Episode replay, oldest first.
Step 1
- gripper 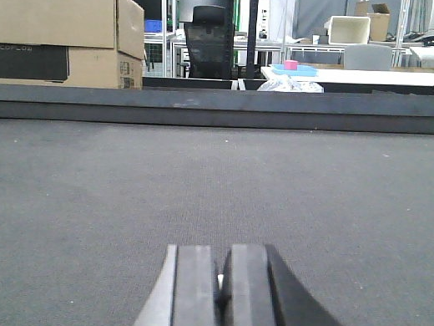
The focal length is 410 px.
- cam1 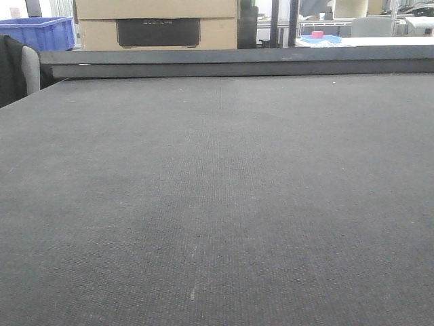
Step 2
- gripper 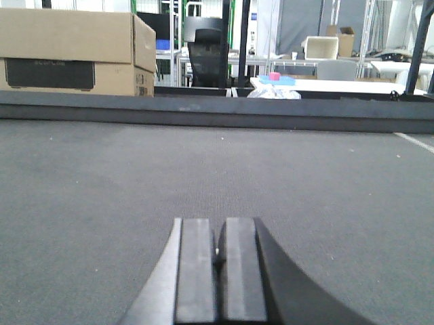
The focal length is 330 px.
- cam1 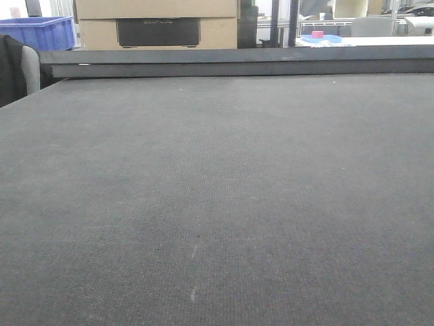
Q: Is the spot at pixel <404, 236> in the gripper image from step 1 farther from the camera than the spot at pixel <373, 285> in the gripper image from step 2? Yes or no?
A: Yes
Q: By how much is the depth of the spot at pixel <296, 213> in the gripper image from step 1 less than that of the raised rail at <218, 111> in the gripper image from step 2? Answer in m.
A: 0.405 m
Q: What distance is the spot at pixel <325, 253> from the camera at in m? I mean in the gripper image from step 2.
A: 0.387 m
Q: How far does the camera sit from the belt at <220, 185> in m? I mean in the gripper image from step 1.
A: 0.606 m
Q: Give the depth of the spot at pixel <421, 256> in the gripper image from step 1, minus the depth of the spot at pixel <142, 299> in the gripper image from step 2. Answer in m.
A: 0.359 m
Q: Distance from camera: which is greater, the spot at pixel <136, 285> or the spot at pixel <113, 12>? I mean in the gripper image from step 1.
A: The spot at pixel <113, 12>
